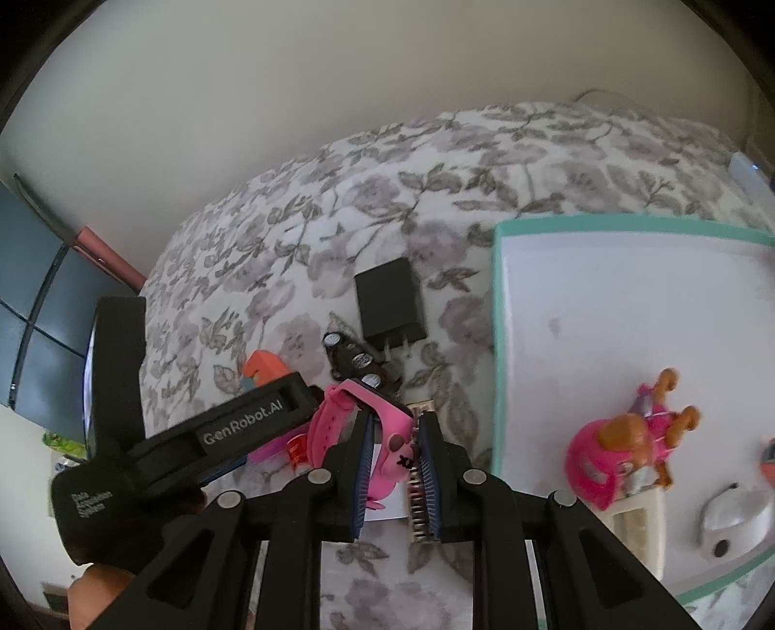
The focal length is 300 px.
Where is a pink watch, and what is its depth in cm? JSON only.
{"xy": [334, 417], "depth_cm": 14.7}
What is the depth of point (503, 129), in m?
0.269
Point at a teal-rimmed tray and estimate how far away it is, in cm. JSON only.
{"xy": [498, 339], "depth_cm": 14.5}
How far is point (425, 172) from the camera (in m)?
0.277
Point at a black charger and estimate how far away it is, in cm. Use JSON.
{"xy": [390, 300], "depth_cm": 19.1}
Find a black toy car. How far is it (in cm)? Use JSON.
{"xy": [358, 361], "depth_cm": 17.7}
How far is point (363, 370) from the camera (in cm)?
17.4
